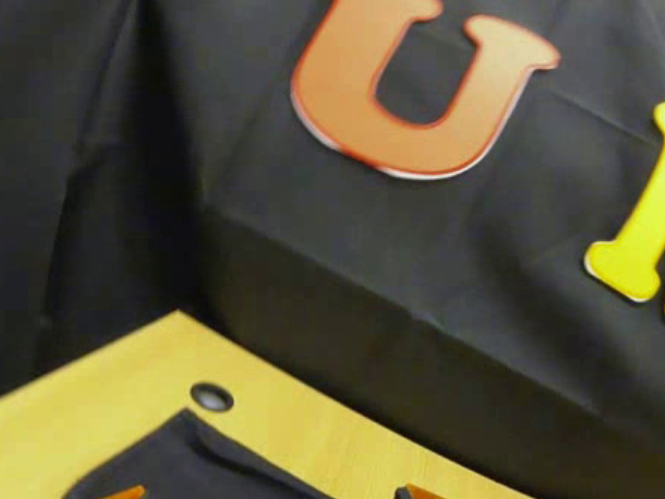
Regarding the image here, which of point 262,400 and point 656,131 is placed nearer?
point 656,131

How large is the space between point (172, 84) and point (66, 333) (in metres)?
0.520

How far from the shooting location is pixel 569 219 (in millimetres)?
546

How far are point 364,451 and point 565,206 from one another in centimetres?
46.5

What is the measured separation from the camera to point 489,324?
0.581 m

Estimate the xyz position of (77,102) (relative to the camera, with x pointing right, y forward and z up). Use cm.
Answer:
(-37.7, 62.6, 26.6)

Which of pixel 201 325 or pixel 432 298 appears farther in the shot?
pixel 201 325

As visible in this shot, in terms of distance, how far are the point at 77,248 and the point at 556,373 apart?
0.752m

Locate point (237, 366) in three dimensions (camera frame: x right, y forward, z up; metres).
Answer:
(-0.144, 0.697, -0.201)

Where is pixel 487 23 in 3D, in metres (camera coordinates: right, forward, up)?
(0.213, 0.561, 0.350)

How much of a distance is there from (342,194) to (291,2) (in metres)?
0.339

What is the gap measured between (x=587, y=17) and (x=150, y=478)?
0.853m

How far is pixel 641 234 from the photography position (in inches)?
20.48

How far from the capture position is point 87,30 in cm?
58.1

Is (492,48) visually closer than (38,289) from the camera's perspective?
Yes

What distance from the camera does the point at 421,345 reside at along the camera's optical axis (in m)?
0.604

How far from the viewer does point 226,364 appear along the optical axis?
0.692m

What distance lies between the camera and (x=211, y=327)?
27.90 inches

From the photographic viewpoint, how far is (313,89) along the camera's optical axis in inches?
24.04

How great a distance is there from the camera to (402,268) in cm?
59.6

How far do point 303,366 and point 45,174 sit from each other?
0.523 meters
